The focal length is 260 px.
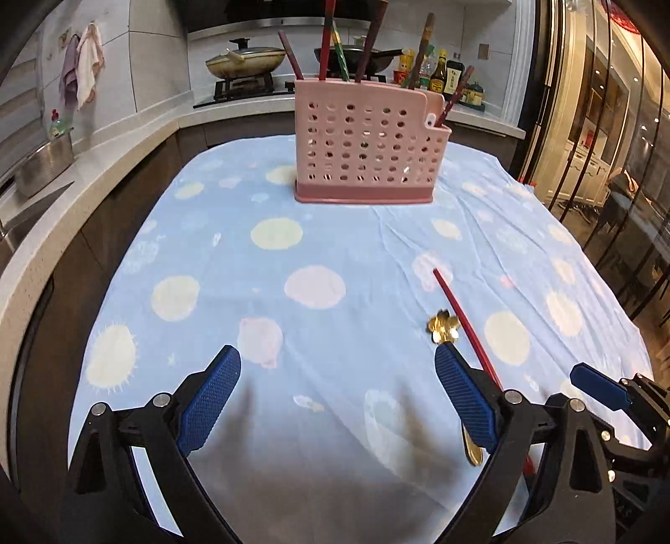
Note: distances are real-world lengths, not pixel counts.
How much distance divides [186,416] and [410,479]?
128 mm

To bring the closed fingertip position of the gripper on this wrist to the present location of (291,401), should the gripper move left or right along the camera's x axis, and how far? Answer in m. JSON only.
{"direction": "left", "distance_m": 0.027}

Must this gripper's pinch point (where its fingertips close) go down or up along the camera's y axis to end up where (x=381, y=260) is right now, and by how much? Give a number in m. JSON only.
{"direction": "up", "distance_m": 0.045}

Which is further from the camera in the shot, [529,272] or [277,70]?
[277,70]

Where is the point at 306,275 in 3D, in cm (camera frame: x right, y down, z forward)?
(-2.4, 0.3, 21.8)

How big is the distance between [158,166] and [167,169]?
0.191ft

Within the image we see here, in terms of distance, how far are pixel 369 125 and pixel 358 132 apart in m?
0.014

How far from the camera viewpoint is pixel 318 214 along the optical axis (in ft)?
0.929

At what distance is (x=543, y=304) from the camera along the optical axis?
0.676 feet

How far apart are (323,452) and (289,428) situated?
0.083 feet

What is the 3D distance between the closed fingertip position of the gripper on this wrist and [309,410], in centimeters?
5.4

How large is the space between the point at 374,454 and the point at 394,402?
0.037 meters

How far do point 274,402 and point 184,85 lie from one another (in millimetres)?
1325

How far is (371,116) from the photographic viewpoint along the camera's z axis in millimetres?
230

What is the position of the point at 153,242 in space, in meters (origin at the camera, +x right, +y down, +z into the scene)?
(-0.208, -0.034, 0.239)

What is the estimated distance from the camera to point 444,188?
14.10 inches

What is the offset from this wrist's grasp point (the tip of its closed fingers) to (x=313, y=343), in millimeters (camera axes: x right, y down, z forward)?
(-15, 15, 43)

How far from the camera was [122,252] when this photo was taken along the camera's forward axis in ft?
1.215

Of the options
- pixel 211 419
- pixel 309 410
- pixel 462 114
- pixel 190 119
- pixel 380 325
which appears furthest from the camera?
pixel 462 114

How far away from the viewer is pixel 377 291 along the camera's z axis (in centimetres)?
21.0

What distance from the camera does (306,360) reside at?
0.164 metres

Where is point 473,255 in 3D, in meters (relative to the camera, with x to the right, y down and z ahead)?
(0.150, -0.018, 0.251)

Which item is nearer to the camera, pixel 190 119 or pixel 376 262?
pixel 376 262

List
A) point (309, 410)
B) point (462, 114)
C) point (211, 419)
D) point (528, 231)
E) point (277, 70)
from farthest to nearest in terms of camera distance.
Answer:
1. point (277, 70)
2. point (462, 114)
3. point (528, 231)
4. point (309, 410)
5. point (211, 419)

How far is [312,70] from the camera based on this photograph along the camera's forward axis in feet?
3.181

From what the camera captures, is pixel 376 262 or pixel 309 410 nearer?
pixel 309 410

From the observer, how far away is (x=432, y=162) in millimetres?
286
